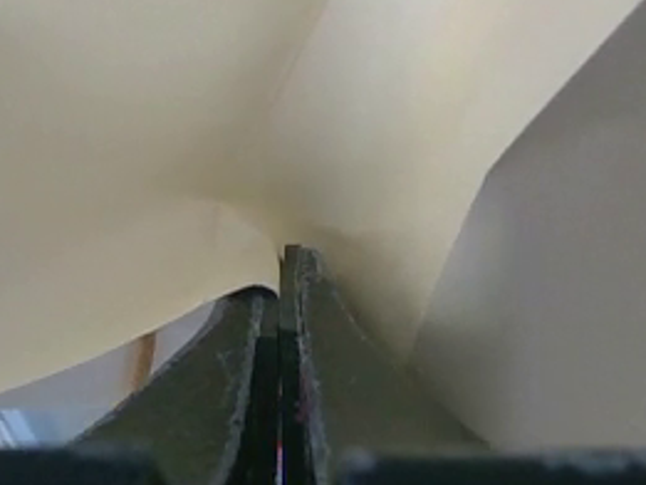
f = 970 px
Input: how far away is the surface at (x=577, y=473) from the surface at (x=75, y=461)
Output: 0.7 inches
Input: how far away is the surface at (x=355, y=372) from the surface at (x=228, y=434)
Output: 0.8 inches
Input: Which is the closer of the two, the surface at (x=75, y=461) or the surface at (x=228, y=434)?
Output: It's the surface at (x=75, y=461).
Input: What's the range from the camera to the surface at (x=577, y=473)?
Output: Looks like 1.4 inches.
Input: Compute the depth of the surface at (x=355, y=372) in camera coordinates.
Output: Approximately 3.7 inches.
